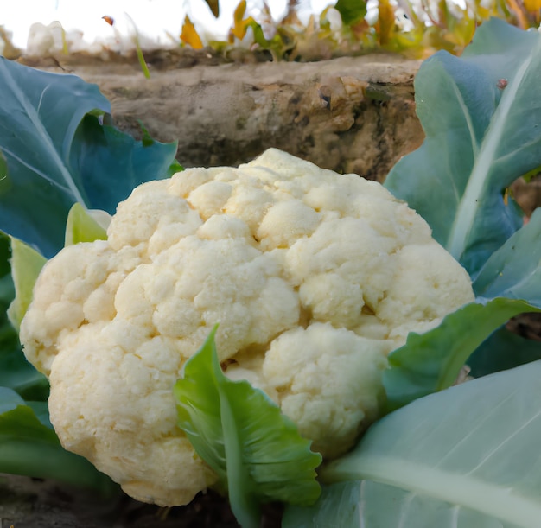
Side to side, the width of the cauliflower seen at (263, 297) is about 180 mm.
The estimated width of the yellow dried leaf seen at (190, 34) is 14 mm.
The real-world distance between the yellow dried leaf seen at (190, 34) and the cauliflower seen at (263, 297) is approximately 386 mm.
